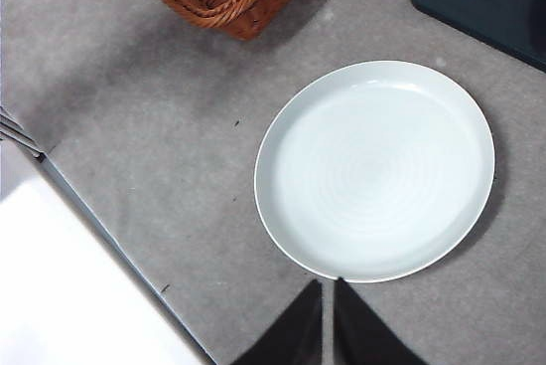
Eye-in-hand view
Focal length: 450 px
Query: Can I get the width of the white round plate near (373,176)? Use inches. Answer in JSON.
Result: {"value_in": 7.3}
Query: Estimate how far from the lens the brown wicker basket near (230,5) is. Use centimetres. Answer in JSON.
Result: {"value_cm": 39.0}
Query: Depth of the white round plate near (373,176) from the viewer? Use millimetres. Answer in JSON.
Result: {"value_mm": 353}
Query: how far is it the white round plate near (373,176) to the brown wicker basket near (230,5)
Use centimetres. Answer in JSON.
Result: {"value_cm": 19.5}
